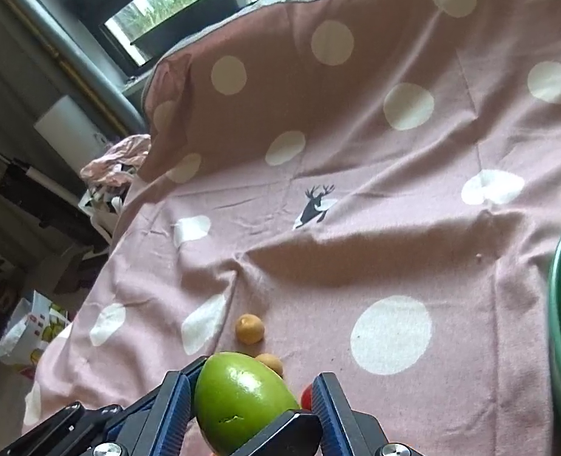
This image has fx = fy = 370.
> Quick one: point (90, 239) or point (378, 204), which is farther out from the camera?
Point (90, 239).
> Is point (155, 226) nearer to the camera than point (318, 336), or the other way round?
It looks like point (318, 336) is nearer.
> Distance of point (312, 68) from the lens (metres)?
Looks like 0.53 m.
